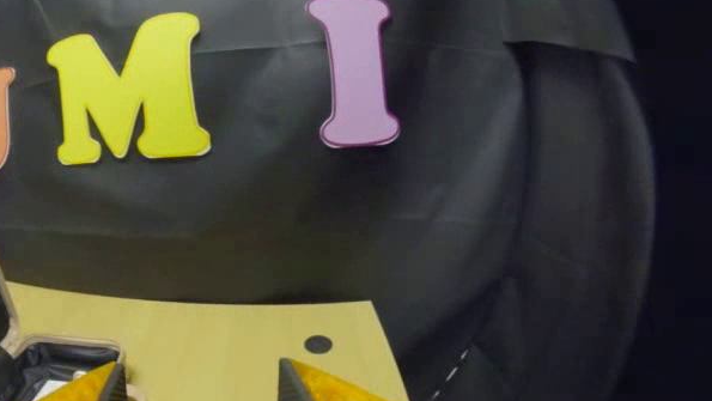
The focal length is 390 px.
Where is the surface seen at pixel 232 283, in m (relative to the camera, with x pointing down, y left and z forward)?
(0.208, 0.267, 0.824)

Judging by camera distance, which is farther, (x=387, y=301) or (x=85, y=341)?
(x=387, y=301)

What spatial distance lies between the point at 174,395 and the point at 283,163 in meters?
0.528

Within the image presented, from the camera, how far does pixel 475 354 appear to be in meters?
1.027

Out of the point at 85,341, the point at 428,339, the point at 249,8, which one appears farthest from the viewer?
the point at 428,339

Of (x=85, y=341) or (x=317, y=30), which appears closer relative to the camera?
(x=85, y=341)

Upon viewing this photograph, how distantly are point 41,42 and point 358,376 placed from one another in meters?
1.066

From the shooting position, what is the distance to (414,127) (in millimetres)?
806

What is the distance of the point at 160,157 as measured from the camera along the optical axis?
731 millimetres

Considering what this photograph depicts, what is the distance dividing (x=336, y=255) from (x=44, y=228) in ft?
2.326

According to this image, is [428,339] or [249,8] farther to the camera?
[428,339]

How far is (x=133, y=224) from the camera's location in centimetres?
74.9

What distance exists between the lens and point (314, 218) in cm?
81.2

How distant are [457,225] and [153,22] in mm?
811

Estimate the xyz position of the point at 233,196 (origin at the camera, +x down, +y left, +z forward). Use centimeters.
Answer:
(-1.0, 24.6, 77.1)

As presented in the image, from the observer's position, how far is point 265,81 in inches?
28.57

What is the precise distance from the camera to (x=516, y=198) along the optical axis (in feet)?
2.949

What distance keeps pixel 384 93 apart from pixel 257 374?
63.9cm

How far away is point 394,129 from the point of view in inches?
31.10

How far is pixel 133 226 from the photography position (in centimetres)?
75.1

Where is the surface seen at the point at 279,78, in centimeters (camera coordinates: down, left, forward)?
(-27.1, 13.3, 72.8)

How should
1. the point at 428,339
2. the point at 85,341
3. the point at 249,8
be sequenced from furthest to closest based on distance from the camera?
the point at 428,339
the point at 249,8
the point at 85,341

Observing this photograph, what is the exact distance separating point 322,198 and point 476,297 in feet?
1.642
